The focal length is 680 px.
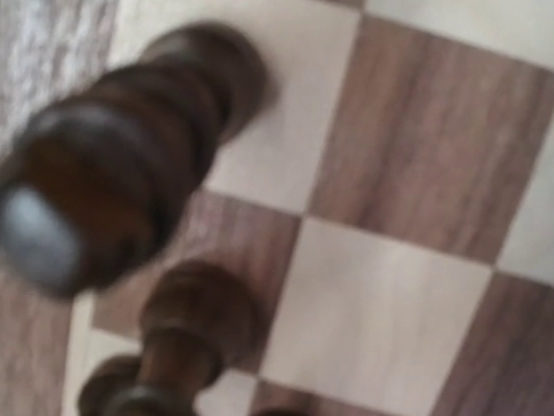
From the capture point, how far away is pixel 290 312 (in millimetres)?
107

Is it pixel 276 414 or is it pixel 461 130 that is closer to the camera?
pixel 461 130

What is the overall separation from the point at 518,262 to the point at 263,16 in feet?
0.169

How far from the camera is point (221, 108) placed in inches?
3.03

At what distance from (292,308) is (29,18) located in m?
0.059

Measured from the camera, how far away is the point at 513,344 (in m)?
0.104

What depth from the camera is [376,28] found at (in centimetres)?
8.9

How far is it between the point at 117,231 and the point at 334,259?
0.059 m

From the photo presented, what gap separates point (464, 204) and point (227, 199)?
3.5cm

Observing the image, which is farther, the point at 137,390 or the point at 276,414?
the point at 276,414

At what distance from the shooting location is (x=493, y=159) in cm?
9.3

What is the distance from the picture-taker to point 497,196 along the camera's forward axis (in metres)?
0.095

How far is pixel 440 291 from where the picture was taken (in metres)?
0.102

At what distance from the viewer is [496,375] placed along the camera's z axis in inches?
4.18

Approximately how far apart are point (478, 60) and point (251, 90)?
0.031 meters

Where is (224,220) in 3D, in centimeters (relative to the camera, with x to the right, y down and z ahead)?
(-0.8, 0.2, 10.2)

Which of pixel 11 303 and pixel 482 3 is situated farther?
pixel 11 303

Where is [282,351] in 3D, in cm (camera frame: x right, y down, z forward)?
(0.1, 2.3, 10.9)

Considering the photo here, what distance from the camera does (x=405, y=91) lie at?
91 millimetres

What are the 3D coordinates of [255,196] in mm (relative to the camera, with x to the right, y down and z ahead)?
(-3, -2, 100)

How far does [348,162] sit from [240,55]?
0.87 inches
